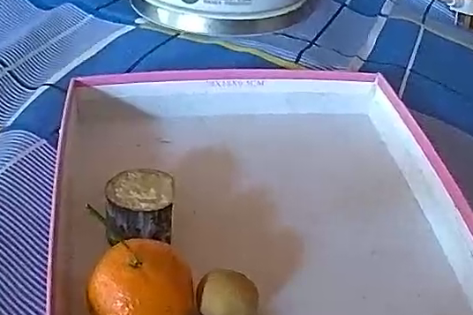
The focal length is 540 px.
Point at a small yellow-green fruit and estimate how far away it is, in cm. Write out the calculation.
Pixel: (229, 296)
Opposite edges: (196, 297), (259, 297)
Apparent size = 259 - 196 = 63 px
Physical size ~ 2.4 cm
Distance = focal length * physical size / apparent size = 540 * 2.4 / 63 = 20.6 cm
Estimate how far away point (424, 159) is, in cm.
26.9
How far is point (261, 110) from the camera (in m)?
0.319
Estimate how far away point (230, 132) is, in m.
0.305
